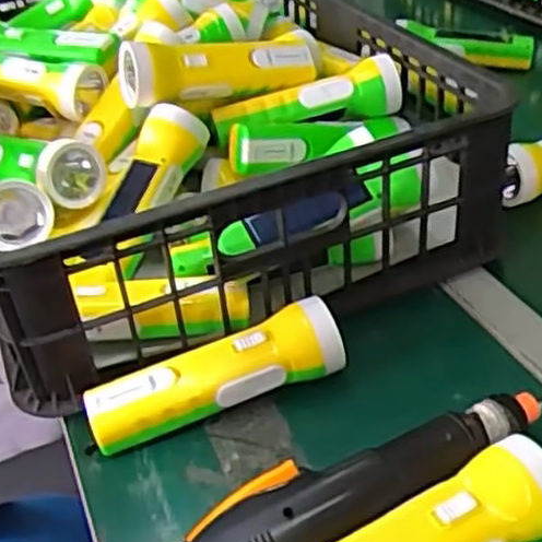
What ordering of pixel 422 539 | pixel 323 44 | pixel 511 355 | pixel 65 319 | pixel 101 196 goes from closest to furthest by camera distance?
pixel 422 539 < pixel 65 319 < pixel 511 355 < pixel 101 196 < pixel 323 44

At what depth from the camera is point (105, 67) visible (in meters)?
0.683

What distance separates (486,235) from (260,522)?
31.3 centimetres

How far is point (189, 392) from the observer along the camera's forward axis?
49.4cm

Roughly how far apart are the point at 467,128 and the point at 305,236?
0.447 ft

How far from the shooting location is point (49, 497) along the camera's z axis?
4.359 ft

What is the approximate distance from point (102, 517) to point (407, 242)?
0.321 metres

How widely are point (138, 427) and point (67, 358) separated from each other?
2.67 inches

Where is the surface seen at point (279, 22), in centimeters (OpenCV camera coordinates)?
(0.9, -27.2, 83.3)

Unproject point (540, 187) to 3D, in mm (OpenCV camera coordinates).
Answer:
(245, -76, 699)

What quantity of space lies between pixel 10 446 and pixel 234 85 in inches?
17.30

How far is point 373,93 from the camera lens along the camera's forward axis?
2.253 ft

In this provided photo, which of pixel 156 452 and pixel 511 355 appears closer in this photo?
pixel 156 452

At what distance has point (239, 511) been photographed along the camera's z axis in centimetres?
40.8

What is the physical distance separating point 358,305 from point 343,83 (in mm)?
210

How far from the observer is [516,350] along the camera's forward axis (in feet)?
1.801

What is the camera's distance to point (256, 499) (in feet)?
1.348

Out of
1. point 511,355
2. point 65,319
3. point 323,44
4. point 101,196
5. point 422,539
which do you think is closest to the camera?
point 422,539

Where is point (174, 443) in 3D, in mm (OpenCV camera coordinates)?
(-63, 111, 500)

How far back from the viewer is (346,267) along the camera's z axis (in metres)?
0.611

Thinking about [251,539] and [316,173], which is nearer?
[251,539]

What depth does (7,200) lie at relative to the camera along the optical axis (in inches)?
21.88

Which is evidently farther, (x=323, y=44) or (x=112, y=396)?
(x=323, y=44)
